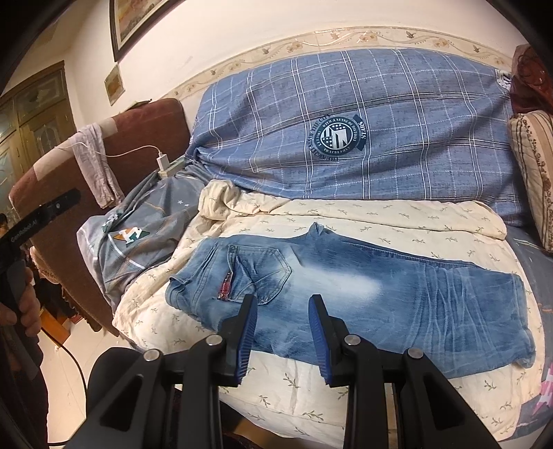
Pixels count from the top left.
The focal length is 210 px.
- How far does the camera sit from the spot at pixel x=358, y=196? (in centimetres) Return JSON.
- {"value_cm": 49.0}
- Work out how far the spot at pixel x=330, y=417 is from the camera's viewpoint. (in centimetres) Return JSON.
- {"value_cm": 18.2}
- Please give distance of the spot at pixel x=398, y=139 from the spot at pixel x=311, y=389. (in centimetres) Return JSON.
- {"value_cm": 54.5}
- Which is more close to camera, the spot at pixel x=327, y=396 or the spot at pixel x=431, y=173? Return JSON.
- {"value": "spot at pixel x=327, y=396"}
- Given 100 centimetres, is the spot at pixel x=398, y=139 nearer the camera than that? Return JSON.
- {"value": true}
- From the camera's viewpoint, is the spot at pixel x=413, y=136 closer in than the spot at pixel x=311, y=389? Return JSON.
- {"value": false}
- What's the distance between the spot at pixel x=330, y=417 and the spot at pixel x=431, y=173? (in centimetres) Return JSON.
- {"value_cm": 53.1}
